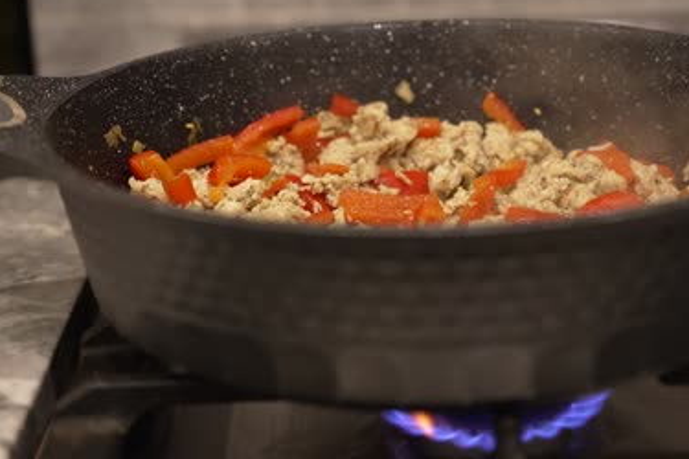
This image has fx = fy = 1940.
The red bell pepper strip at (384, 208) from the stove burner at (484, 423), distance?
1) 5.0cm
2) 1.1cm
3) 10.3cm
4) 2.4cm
3) 10.3cm
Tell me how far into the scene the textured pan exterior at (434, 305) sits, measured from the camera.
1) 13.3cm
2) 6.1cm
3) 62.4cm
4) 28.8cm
3) 62.4cm
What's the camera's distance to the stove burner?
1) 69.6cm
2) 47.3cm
1) 69.6cm
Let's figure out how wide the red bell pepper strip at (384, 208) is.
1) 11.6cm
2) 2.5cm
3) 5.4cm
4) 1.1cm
4) 1.1cm
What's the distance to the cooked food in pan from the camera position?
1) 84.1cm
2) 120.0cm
1) 84.1cm
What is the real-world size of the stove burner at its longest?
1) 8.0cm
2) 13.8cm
1) 8.0cm
